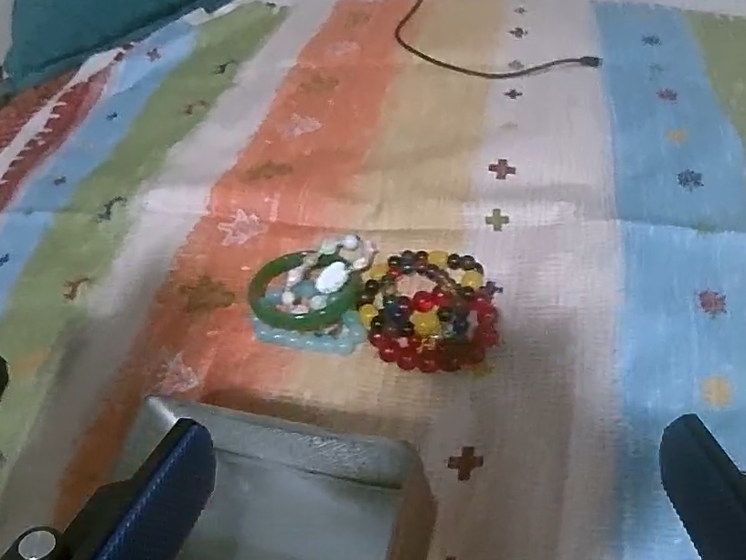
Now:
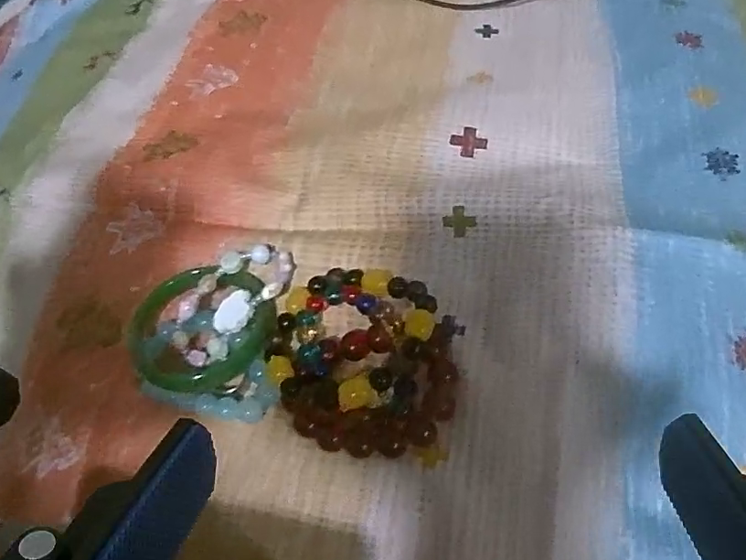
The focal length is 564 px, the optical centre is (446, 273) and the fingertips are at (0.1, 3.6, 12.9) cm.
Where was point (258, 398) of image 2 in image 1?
[350, 336]
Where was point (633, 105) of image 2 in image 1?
[623, 144]
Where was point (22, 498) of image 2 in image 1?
[144, 412]
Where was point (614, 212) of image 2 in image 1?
[609, 213]
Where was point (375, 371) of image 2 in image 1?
[440, 311]
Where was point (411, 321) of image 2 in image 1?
[465, 280]
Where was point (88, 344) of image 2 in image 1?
[206, 306]
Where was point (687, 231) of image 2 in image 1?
[662, 222]
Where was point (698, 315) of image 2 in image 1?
[671, 276]
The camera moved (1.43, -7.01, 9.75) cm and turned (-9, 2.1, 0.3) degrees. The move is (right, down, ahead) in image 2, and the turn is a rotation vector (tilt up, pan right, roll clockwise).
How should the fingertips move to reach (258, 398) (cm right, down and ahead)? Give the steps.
In image 1: (350, 336)
Lens distortion: small
Without the rotation = (350, 336) rotated by (9, -2.1, -0.3) degrees = (329, 248)
Disparity in y = 248 − 398 = -150 px
Pixels from centre = 248 − 273 = -25 px
Depth = (focal length × move down − pixels from centre × move ahead) ÷ disparity = (564 × (-7.01) − (-25) × 9.75) ÷ (-150) = (-3953.64 − (-243.75)) ÷ (-150) = -3709.89 ÷ (-150) = 24.7 cm
Right of the camera ≈ -8.7 cm
Down from the camera ≈ 5.8 cm
From the fingertips = (right, down, depth) − fingertips = (-8.7, 5.8, 24.7) − (0.1, 3.6, 12.9) = (-8.8, 2.2, 11.8) cm
Would the fingertips close on that exact spot? no
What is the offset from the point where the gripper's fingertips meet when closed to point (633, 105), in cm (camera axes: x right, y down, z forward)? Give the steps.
In image 1: (623, 144)
Lens distortion: noticeable, but triangulation still works here
Without the rotation = (623, 144) rotated by (9, -2.1, -0.3) degrees = (608, 48)
Disparity in y = 48 − 105 = -57 px
Pixels from centre = 48 − 273 = -225 px
Depth = (focal length × move down − pixels from centre × move ahead) ÷ disparity = (564 × (-7.01) − (-225) × 9.75) ÷ (-57) = (-3953.64 − (-2193.75)) ÷ (-57) = -1759.89 ÷ (-57) = 30.9 cm
Right of the camera ≈ 11.0 cm
Down from the camera ≈ -9.9 cm
From the fingertips = (right, down, depth) − fingertips = (11.0, -9.9, 30.9) − (0.1, 3.6, 12.9) = (10.9, -13.5, 18.0) cm
Would the fingertips close on that exact spot? no
